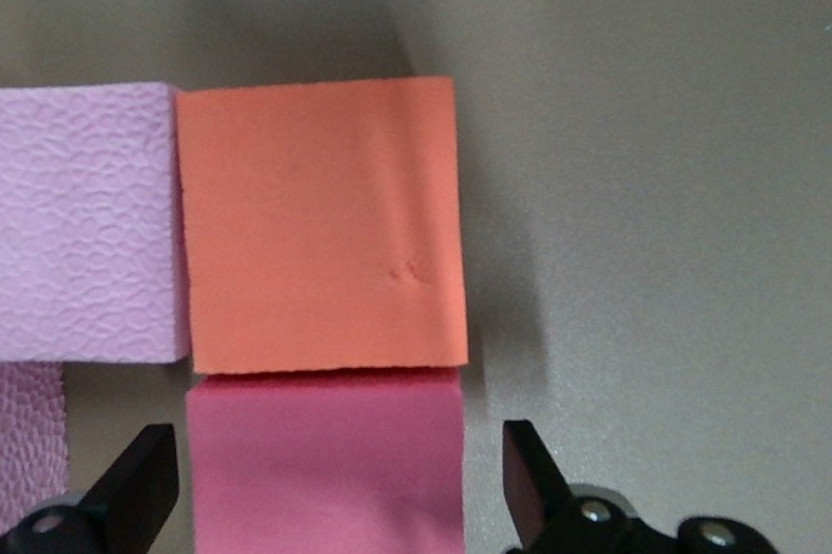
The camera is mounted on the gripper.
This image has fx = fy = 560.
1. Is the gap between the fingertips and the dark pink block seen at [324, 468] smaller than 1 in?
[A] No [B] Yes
A
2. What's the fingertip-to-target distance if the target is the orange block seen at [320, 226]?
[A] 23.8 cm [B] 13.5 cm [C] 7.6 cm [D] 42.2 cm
C
